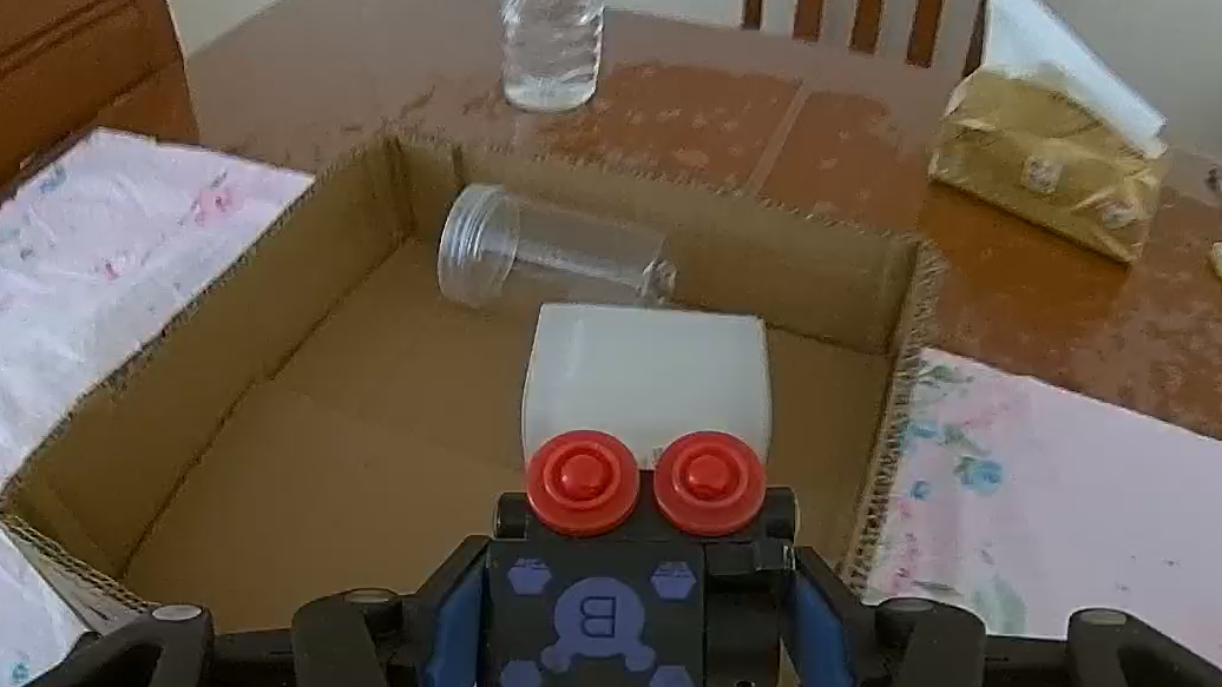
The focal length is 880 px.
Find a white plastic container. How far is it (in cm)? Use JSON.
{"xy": [648, 376], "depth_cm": 29.9}
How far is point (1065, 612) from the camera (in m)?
0.290
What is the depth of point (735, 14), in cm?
128.2
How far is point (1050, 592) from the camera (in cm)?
29.7
